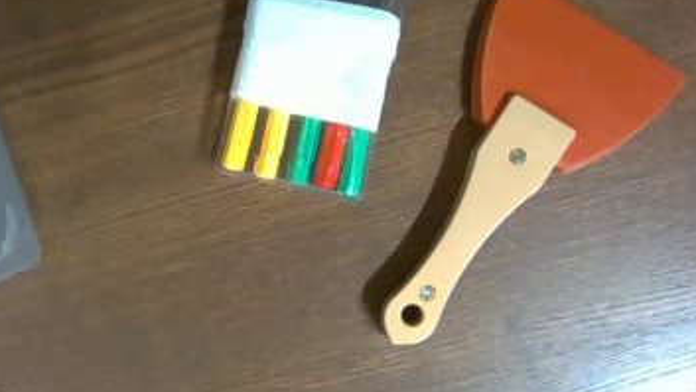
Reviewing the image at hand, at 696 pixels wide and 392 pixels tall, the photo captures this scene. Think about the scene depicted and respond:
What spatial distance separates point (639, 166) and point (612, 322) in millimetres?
77

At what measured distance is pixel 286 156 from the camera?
1.023 feet

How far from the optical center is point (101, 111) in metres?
0.319

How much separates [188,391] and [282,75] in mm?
166

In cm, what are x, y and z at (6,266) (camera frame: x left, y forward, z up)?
(15.6, 27.4, -3.2)

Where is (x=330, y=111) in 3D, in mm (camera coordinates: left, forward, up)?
(9, 302, 39)

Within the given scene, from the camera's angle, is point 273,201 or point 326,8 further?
point 273,201

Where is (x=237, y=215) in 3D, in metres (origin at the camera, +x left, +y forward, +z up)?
(0.057, 0.322, -0.010)

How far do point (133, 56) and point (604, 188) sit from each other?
24.5cm

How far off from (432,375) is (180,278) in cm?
13.6

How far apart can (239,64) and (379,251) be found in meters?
0.115

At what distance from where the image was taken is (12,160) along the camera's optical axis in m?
0.316

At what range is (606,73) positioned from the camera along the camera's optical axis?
32.2cm

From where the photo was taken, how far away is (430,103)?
0.327 metres

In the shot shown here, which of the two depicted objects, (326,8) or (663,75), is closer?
(326,8)

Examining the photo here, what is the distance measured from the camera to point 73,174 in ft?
1.043

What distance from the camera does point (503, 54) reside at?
31.8cm

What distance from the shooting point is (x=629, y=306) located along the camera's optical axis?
331mm

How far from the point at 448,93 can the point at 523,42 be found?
0.041 metres

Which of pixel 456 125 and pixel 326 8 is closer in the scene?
pixel 326 8

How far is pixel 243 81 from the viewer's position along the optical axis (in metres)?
0.302
